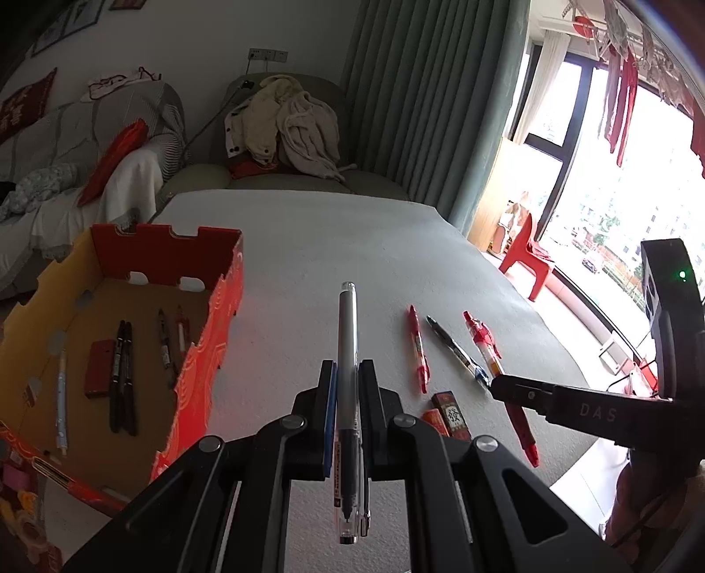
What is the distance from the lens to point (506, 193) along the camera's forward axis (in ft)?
5.909

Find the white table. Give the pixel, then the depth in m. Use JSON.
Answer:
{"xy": [375, 247], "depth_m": 0.499}

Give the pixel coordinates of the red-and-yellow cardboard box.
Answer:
(223, 322)

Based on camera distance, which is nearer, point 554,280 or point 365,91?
point 365,91

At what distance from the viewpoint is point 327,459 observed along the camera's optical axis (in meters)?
0.069

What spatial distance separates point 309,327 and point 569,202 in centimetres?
258.6

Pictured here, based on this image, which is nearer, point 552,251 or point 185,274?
point 185,274

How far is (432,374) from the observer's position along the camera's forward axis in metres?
0.294

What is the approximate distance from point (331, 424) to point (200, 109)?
1.882 metres

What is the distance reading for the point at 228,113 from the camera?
1.037 m

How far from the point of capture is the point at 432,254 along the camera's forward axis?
20.99 inches

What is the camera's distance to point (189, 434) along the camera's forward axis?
0.484 ft

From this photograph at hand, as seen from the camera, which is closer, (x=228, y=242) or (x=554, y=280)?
(x=228, y=242)

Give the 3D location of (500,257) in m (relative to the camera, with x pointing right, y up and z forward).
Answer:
(1.345, 0.382, 2.055)

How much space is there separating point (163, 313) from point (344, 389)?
0.885ft

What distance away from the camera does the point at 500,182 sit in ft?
5.576

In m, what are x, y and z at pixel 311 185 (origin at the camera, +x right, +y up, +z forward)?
(-0.136, 0.457, 0.995)

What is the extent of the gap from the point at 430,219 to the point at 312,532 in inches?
28.74

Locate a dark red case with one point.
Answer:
(99,368)

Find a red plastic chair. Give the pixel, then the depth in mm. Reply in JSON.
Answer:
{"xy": [527, 258], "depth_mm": 1627}

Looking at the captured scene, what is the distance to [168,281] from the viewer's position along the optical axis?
30.5 cm
